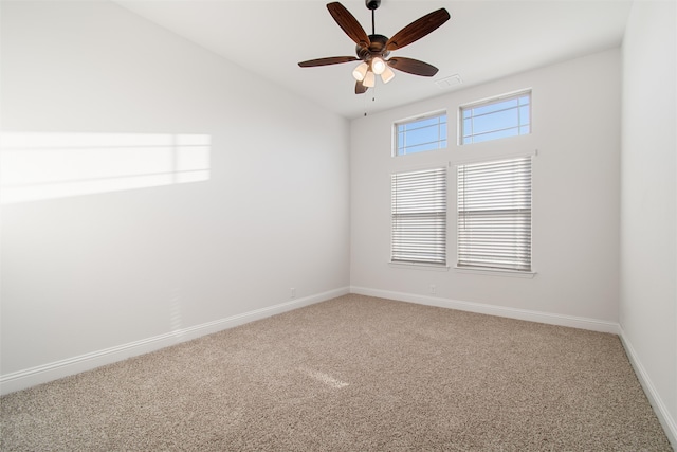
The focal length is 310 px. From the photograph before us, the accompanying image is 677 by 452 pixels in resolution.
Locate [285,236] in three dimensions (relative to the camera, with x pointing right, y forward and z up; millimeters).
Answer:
(-705, 4102, -140)

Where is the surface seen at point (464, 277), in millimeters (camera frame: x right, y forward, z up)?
(1666, 4098, -683)

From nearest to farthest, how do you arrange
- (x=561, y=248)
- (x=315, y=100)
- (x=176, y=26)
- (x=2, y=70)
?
(x=2, y=70)
(x=176, y=26)
(x=561, y=248)
(x=315, y=100)

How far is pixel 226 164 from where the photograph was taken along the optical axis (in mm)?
3426

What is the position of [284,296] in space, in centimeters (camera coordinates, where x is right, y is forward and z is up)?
(-71, 407, -93)

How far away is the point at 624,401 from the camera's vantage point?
192cm

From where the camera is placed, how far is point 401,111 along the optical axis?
4.67m

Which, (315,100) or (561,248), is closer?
(561,248)

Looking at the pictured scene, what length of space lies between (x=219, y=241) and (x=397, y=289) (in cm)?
268

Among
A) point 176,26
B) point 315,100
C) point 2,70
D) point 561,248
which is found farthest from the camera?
point 315,100

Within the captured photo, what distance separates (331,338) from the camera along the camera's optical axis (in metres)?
3.09

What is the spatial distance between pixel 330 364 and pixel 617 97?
3.82m

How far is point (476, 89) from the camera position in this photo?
4.00 meters

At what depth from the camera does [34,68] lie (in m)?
2.20

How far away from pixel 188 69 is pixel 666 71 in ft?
12.0

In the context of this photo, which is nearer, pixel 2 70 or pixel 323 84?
pixel 2 70

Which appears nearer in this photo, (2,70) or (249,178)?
(2,70)

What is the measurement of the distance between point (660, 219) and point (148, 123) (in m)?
3.80

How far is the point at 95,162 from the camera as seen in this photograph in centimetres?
247

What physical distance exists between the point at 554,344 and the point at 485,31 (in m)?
2.97

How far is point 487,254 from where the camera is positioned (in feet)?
13.0

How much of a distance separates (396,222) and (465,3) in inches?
112

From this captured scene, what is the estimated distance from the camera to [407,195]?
4656 millimetres
